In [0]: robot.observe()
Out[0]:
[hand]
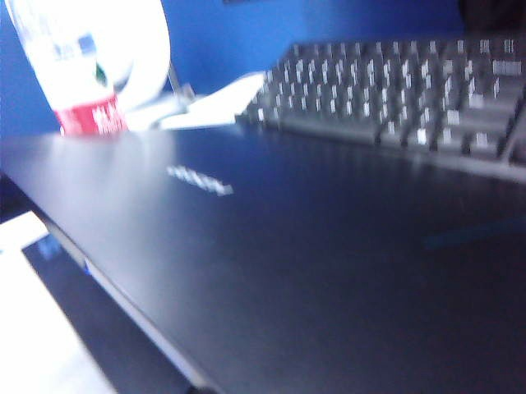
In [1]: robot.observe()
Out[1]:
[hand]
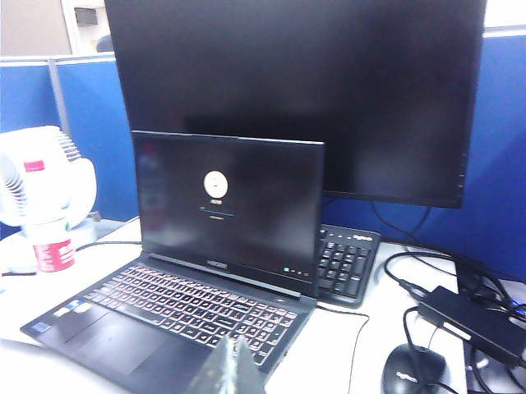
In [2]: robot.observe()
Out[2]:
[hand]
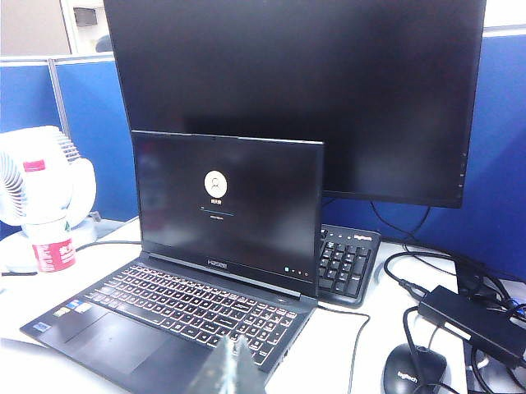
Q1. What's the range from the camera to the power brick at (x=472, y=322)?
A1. Its depth is about 49.2 cm.

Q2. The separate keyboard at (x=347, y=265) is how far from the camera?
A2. 61.0 cm from the camera.

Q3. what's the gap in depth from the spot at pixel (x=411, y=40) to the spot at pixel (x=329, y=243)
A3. The spot at pixel (x=329, y=243) sits 14.7 cm further back.

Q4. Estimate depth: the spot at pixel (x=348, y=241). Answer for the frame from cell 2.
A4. 64.6 cm.

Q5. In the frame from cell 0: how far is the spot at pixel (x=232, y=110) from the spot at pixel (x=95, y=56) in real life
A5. Straight line: 18.3 cm.

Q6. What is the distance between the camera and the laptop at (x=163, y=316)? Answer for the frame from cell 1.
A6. That's 54.2 cm.

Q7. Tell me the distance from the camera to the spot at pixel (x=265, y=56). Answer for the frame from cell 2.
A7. That's 60.3 cm.

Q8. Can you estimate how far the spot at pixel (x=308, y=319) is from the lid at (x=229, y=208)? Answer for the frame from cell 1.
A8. Around 20.4 cm, point to point.

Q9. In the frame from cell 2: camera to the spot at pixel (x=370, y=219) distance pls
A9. The depth is 78.1 cm.

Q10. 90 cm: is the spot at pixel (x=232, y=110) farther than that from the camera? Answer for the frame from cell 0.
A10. no

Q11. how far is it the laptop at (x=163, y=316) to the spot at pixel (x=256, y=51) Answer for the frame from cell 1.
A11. They're about 43.5 cm apart.

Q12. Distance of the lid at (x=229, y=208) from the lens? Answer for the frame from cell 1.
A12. I'd say 59.0 cm.

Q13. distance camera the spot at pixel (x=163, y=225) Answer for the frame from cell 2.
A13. I'd estimate 66.9 cm.

